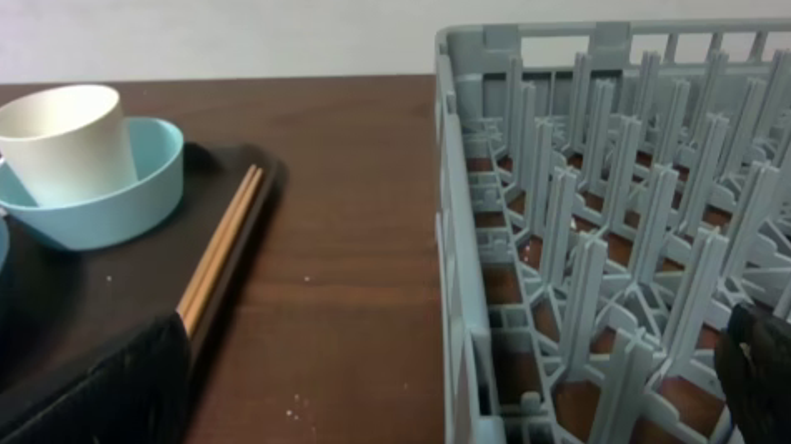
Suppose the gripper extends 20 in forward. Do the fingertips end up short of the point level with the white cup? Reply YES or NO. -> NO
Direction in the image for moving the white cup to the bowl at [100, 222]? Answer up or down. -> down
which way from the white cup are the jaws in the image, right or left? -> right
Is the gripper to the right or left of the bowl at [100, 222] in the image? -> right
